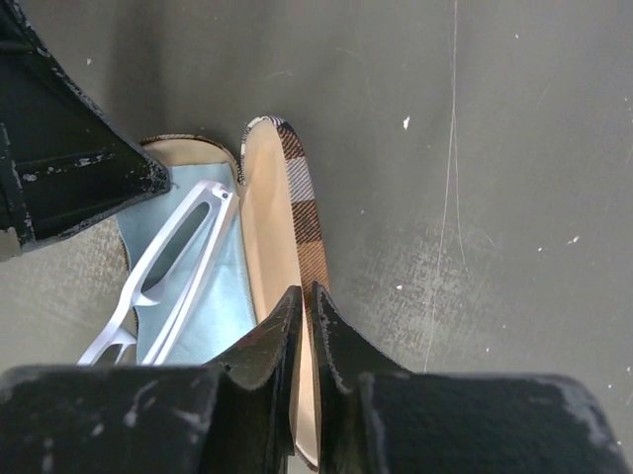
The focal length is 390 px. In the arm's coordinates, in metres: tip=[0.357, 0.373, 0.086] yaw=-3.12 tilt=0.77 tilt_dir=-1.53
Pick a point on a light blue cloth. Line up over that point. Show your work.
Light blue cloth: pixel (223, 316)
Going straight down, the gripper lands at: (311, 264)
Error right in the image ≈ -0.047 m
Error up in the image ≈ -0.026 m
Image right, in the arm's axes = (cos(yaw), sin(yaw)) = (cos(-3.12), sin(-3.12)) = (-1.000, -0.022)
Image up, in the arm's axes = (-sin(yaw), cos(yaw)) = (0.022, -1.000)
Move = error right × image right + error up × image up = -0.047 × (-1.000, -0.022) + (-0.026) × (0.022, -1.000) = (0.046, 0.027) m
Target = tip + move = (0.357, 0.373) + (0.046, 0.027) = (0.403, 0.400) m
Length of the move = √(0.046² + 0.027²) = 0.053 m
Lined up to begin with (within 0.02 m)? 0.053 ≥ 0.02, so no
